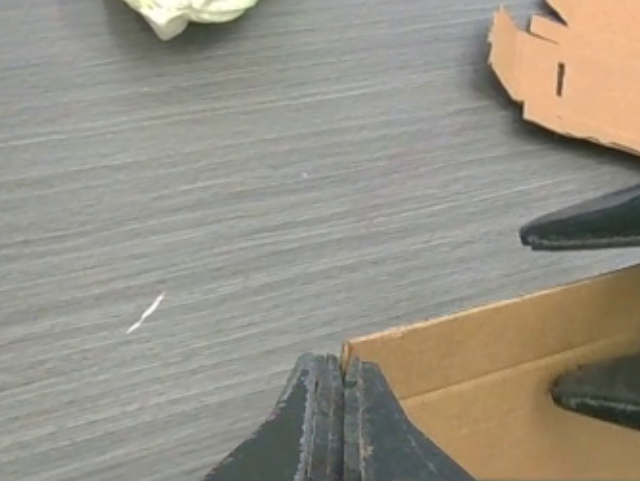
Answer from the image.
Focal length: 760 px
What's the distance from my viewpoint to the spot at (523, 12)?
51.3 cm
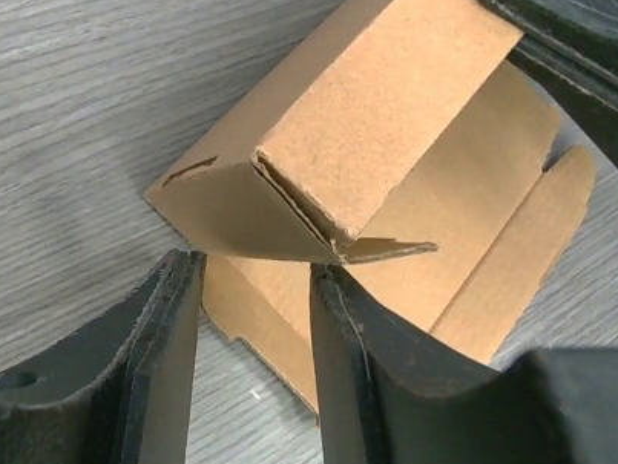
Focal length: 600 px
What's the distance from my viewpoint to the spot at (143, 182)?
18.1 cm
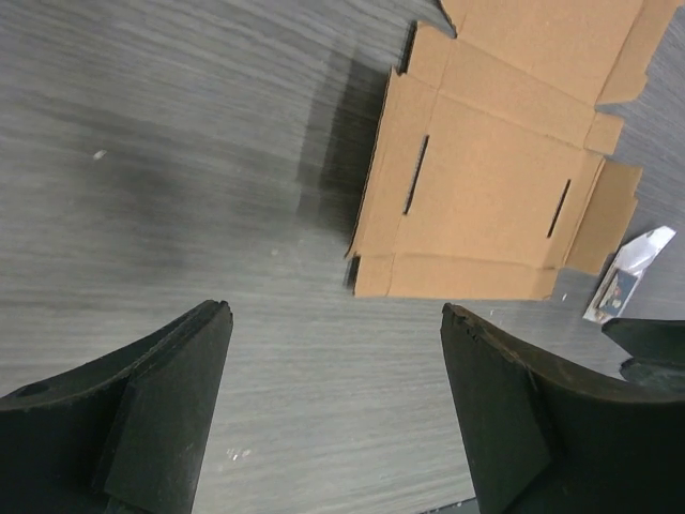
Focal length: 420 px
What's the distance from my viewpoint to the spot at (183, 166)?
15.1 cm
